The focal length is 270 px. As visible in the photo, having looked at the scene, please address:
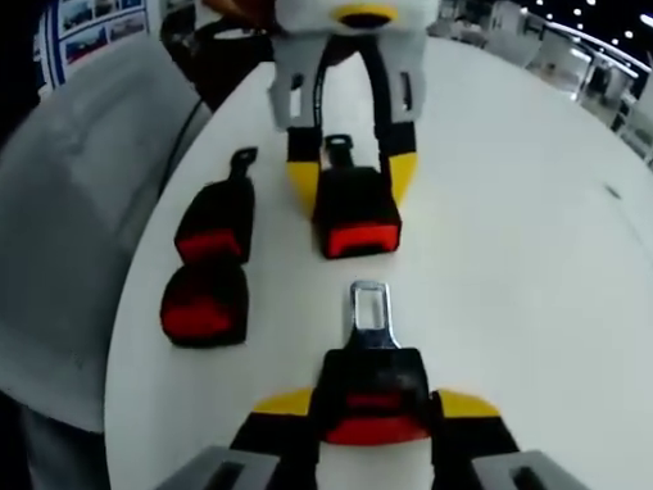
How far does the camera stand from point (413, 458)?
99 mm

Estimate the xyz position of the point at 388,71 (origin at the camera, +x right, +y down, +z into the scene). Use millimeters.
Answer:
(33, -108, 139)

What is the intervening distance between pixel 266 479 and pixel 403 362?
0.087m

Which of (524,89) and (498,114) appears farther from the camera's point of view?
(524,89)

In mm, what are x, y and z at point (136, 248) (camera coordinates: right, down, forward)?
(-190, -3, 222)

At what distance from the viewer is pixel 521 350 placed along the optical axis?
12.7 centimetres

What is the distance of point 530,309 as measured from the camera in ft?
0.472

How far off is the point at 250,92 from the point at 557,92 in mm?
1133

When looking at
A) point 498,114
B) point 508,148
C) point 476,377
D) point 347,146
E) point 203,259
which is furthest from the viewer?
point 498,114

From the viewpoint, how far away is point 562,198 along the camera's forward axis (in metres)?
0.221

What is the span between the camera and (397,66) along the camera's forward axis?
0.136 m

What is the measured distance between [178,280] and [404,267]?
14.3cm

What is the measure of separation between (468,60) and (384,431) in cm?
109.8

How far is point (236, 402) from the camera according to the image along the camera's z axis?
125 mm

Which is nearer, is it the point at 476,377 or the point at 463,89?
the point at 476,377

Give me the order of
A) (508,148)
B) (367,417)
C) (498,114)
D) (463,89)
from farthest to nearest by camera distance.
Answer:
(463,89) > (498,114) > (508,148) > (367,417)

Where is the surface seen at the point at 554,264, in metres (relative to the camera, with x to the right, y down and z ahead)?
(0.186, 0.011, 0.165)

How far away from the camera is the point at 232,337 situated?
5.33 inches

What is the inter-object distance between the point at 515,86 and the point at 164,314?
912 millimetres

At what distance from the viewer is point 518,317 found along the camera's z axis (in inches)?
5.59

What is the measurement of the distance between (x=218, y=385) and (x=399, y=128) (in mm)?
190

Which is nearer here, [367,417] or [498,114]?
[367,417]

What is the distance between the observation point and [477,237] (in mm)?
187
